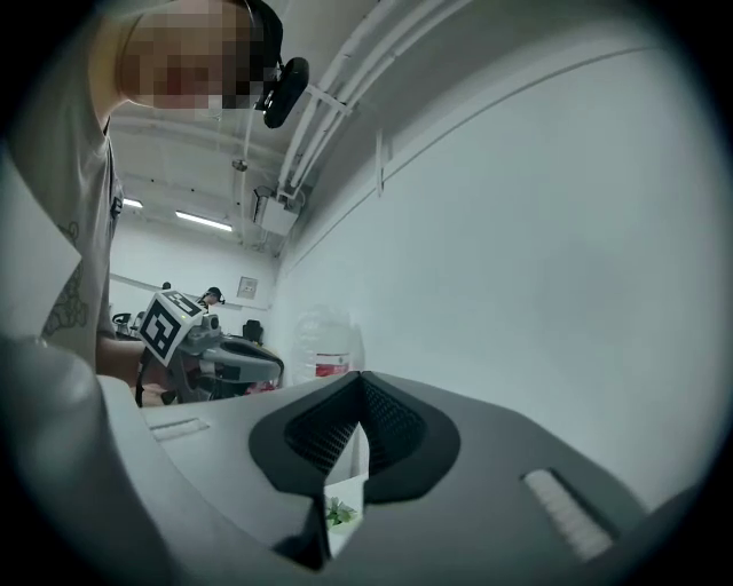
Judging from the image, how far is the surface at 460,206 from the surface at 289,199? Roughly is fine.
Approximately 238 cm
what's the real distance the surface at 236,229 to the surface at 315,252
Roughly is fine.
Approximately 284 cm
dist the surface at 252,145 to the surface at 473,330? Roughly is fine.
Approximately 291 cm
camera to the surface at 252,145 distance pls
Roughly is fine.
Approximately 162 cm
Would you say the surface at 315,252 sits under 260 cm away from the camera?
Yes
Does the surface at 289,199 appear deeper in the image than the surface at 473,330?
Yes
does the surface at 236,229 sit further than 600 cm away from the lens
No
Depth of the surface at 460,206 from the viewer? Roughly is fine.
Approximately 50 cm
